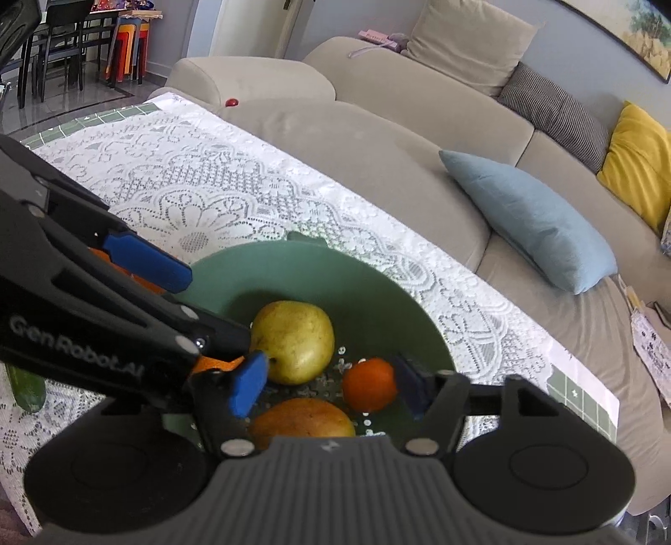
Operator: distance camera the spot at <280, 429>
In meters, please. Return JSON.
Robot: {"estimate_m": 0.17}
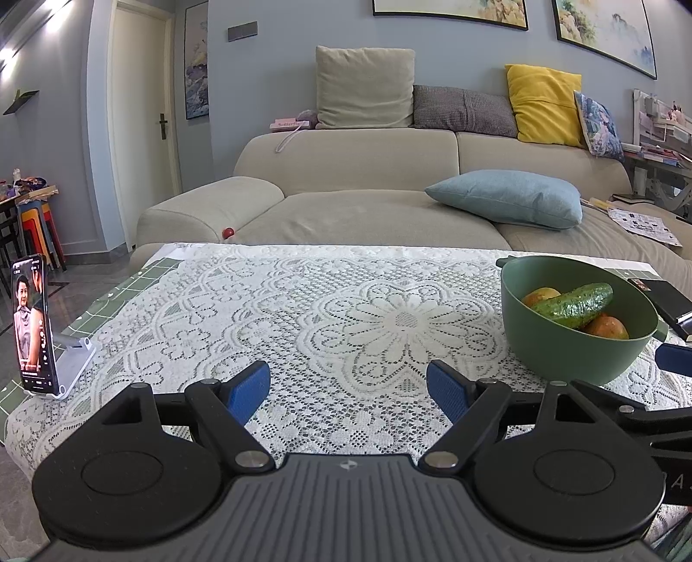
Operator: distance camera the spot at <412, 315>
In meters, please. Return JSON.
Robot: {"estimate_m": 0.40}
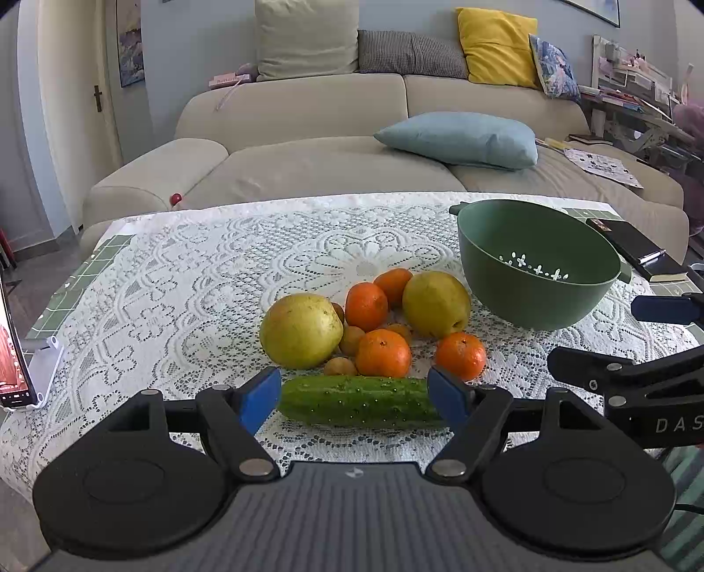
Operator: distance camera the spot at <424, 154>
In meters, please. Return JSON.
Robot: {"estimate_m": 0.83}
